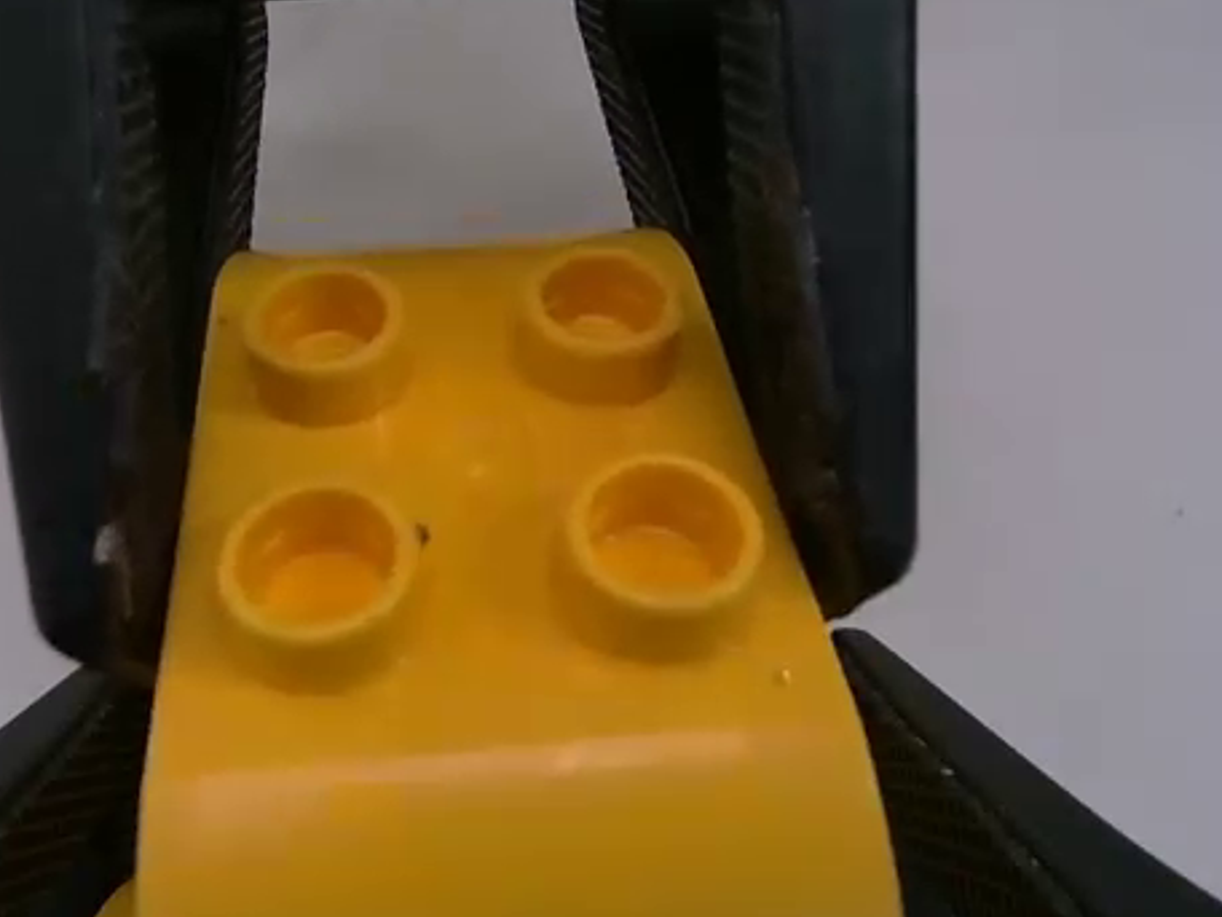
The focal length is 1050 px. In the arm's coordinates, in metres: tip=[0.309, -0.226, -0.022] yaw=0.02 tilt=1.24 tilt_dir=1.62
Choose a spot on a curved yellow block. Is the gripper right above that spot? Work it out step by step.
Curved yellow block: at (459, 473)
Where the gripper would land: (486, 698)
Error right in the picture ≈ 0.003 m
Error up in the picture ≈ -0.008 m, ignoring height (the point only appears above the landing spot because of the viewpoint)
Picture right, in the arm's axes = (cos(yaw), sin(yaw)) = (cos(0.02), sin(0.02)) = (1.000, 0.020)
Picture up, in the arm's axes = (-sin(yaw), cos(yaw)) = (-0.020, 1.000)
Move = error right × picture right + error up × picture up = 0.003 × (1.000, 0.020) + (-0.008) × (-0.020, 1.000) = (0.003, -0.008) m
New position = tip + move = (0.309, -0.226) + (0.003, -0.008) = (0.312, -0.234) m
Distance to move = √(0.003² + (-0.008)²) = 0.009 m
Lined up (within 0.02 m)? 0.009 < 0.02, so yes
